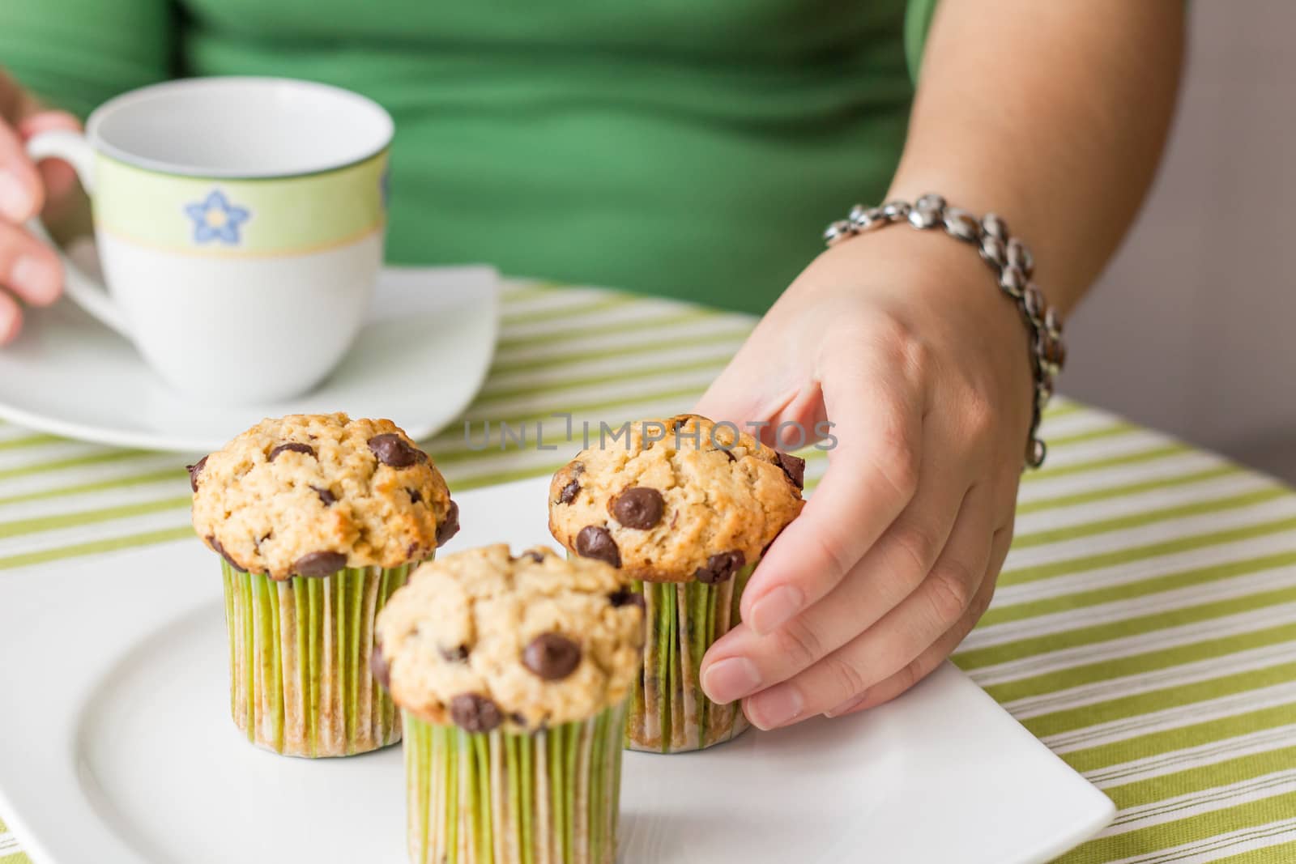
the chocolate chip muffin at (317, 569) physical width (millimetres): 49
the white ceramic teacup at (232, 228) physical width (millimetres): 95
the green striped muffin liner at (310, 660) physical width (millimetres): 40
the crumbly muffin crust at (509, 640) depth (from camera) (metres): 0.390
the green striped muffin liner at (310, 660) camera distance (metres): 0.443
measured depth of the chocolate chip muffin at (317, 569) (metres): 0.429
